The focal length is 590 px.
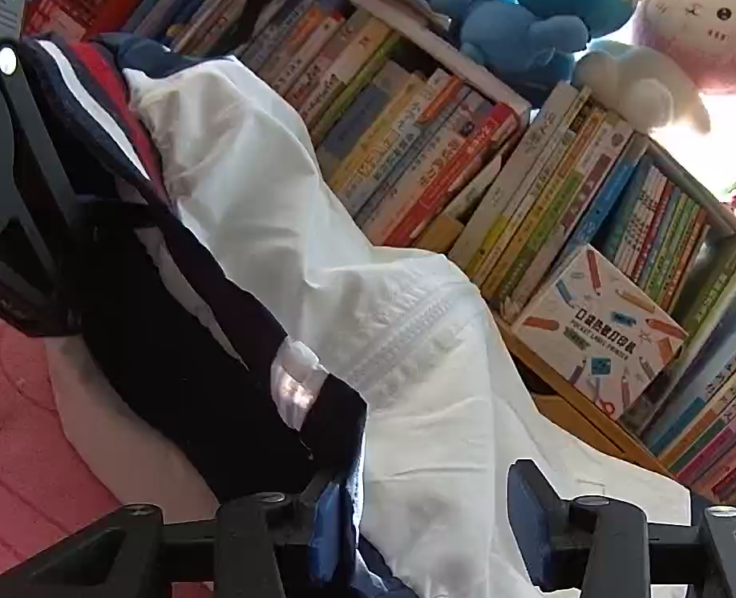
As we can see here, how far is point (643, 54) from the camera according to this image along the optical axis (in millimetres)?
518

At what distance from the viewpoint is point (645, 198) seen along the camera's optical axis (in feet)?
1.66

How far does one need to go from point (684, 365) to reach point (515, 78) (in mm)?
304

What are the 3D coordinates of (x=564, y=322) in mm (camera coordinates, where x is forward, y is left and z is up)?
(457, -154, -18)

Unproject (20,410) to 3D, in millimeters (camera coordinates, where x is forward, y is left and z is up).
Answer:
(181, 121, -36)

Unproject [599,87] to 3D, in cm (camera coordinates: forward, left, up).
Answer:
(51.0, -21.1, 20.1)

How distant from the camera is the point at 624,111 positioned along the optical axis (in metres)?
0.50

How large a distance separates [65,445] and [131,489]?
1.19 inches

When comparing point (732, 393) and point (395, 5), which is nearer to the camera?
point (732, 393)

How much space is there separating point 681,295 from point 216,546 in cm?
53.3

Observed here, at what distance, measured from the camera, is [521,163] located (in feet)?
1.73

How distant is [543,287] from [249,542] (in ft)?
1.44

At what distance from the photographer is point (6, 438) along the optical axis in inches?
6.58

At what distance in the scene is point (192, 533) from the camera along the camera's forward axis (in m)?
0.09

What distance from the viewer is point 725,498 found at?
467 millimetres

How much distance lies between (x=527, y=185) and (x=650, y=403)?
0.23 meters

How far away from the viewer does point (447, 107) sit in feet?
1.67

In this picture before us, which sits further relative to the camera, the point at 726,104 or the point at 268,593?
the point at 726,104

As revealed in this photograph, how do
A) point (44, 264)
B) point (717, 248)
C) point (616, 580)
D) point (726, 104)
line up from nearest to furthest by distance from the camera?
1. point (616, 580)
2. point (44, 264)
3. point (717, 248)
4. point (726, 104)

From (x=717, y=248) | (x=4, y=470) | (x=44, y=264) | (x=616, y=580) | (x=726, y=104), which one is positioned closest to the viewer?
(x=616, y=580)

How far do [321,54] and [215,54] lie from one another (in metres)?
0.10

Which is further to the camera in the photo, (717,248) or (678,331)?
(717,248)

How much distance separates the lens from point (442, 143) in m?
0.51
